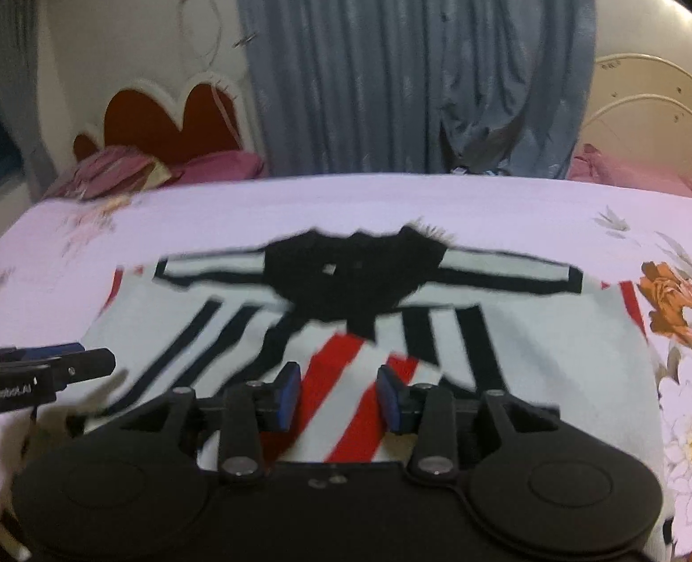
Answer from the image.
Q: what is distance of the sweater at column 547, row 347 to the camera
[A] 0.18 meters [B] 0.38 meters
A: [A] 0.18 meters
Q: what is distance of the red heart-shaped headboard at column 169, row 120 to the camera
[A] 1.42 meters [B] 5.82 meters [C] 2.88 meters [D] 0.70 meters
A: [A] 1.42 meters
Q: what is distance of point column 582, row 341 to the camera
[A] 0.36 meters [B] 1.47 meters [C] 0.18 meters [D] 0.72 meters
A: [C] 0.18 meters
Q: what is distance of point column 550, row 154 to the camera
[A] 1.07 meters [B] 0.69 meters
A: [A] 1.07 meters
